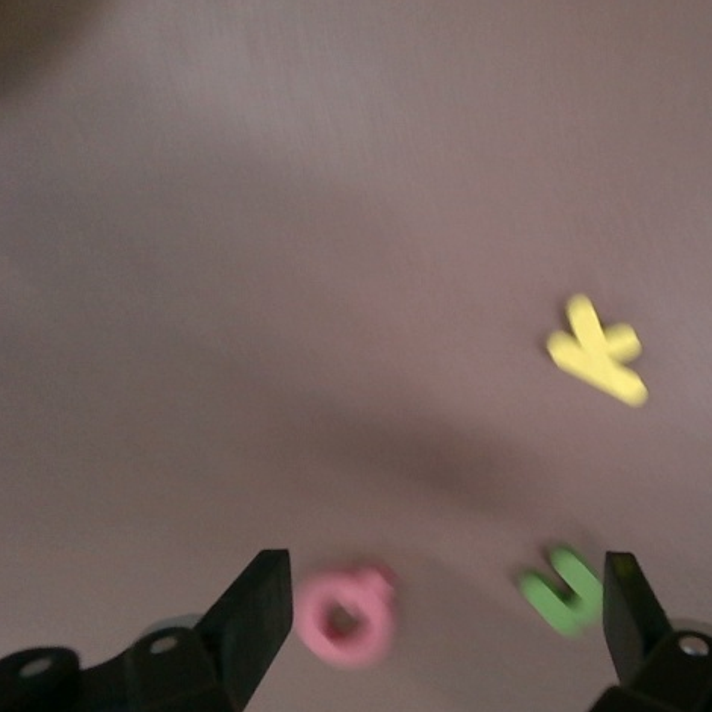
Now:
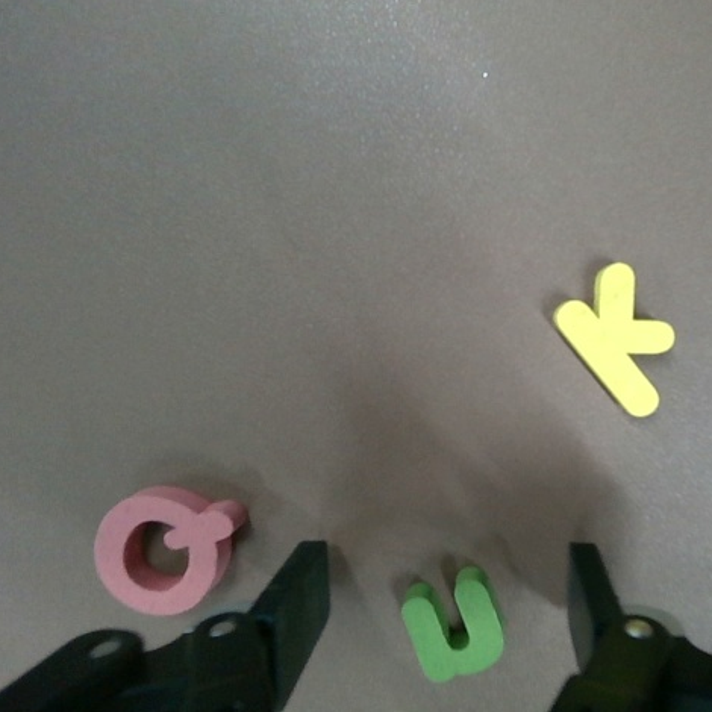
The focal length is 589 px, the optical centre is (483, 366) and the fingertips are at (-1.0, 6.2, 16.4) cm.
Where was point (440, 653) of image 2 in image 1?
[563, 615]
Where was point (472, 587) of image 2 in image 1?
[566, 560]
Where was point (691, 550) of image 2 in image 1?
[711, 477]
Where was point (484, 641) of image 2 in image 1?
[592, 598]
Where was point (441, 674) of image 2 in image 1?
[570, 629]
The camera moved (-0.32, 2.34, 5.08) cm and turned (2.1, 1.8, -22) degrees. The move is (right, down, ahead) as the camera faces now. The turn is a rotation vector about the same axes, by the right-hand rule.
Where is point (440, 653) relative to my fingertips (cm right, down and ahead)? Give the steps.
In image 1: (563, 615)
Lens distortion: small
Without the rotation = (563, 615) rotated by (-2.1, -1.8, 22) degrees = (441, 649)
Parallax in y = 649 - 653 = -4 px, too small to triangulate
Depth ~ 14.9 cm
Right of the camera = (x - centre x) * depth / focal length = (440 - 483) * 14.9 / 589 = -1.1 cm
Down from the camera = (y - centre y) * depth / focal length = (653 - 366) * 14.9 / 589 = 7.3 cm
Offset = (right, down, depth) - fingertips = (-1.1, 7.3, 14.9) - (-1.0, 6.2, 16.4) = (-0.1, 1.1, -1.5) cm
If I closed now, would that point be between the fingertips? yes
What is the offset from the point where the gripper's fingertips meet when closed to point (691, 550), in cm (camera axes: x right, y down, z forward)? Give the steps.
In image 1: (711, 477)
Lens distortion: small
Without the rotation = (711, 477) rotated by (-2.1, -1.8, 22) degrees = (631, 572)
Parallax in x = 631 - 691 = -60 px
Pixels from centre = 631 - 483 = 148 px
Depth = (focal length * move right - pixels from centre * move ahead) / parallax = (589 * (-0.32) - 148 * 5.08) / (-60) = (-188.48 - 751.84) / (-60) = -940.32 / (-60) = 15.7 cm
Right of the camera = (x - centre x) * depth / focal length = (691 - 483) * 15.7 / 589 = 5.5 cm
Down from the camera = (y - centre y) * depth / focal length = (550 - 366) * 15.7 / 589 = 4.9 cm
Offset = (right, down, depth) - fingertips = (5.5, 4.9, 15.7) - (-1.0, 6.2, 16.4) = (6.5, -1.3, -0.7) cm
If I closed now, would that point be between the fingertips? no
